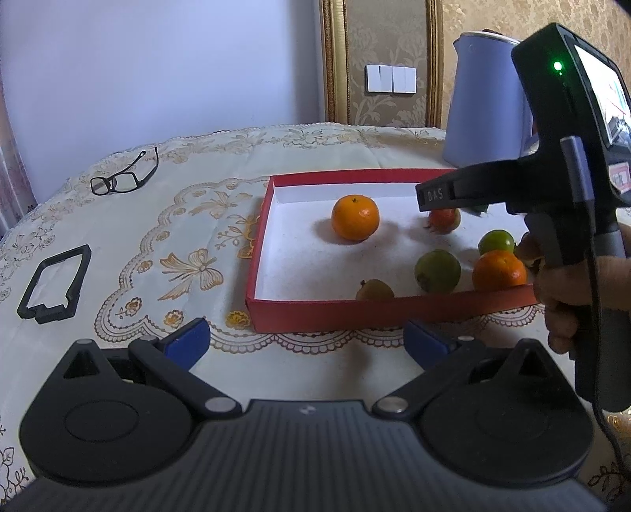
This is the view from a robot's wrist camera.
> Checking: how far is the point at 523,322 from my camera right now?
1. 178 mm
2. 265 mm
1
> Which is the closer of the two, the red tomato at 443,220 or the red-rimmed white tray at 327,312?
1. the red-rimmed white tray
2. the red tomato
1
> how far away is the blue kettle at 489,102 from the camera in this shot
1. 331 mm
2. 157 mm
1
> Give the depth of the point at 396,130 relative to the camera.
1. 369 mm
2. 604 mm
2
